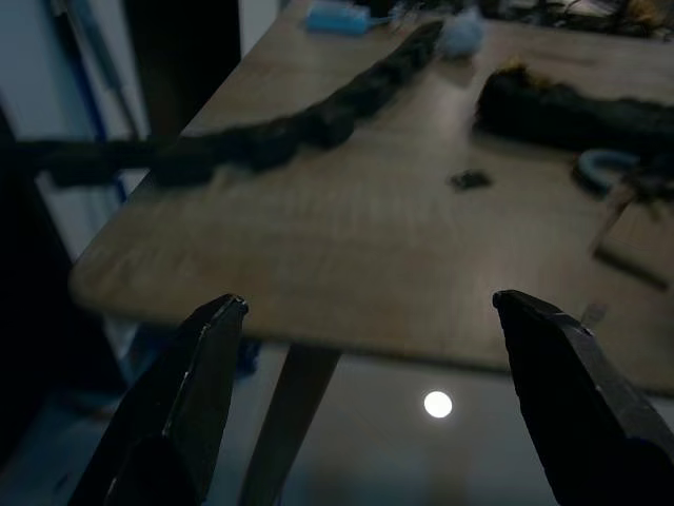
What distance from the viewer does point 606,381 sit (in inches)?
2.78

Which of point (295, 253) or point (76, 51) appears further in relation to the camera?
point (76, 51)

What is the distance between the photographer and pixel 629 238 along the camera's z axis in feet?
0.783

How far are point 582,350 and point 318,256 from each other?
145 millimetres

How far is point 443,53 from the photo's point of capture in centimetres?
49.7

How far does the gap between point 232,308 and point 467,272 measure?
0.140 m

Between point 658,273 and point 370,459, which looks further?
point 370,459

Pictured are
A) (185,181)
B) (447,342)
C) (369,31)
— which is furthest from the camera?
(369,31)

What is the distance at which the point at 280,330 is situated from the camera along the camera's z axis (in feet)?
0.572

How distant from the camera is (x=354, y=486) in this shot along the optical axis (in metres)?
0.806

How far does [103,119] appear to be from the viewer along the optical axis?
73.6 centimetres

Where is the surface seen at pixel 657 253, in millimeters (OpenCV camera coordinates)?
(169, 2, 230)

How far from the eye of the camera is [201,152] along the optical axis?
245 millimetres

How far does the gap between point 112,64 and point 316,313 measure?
694 millimetres

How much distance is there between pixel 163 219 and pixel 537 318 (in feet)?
0.615

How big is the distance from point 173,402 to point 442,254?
17.1cm

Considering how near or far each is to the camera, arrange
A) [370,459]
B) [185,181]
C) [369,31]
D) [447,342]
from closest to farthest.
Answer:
1. [447,342]
2. [185,181]
3. [369,31]
4. [370,459]

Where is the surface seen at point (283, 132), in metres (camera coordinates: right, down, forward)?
(-0.036, -0.074, 0.271)

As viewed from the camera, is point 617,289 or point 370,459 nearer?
point 617,289

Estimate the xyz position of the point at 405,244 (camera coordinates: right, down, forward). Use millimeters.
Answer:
(33, -3, 223)

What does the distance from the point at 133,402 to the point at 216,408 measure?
1.9cm

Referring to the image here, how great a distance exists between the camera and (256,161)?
0.261 m

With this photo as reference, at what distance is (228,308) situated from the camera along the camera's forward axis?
0.097 metres
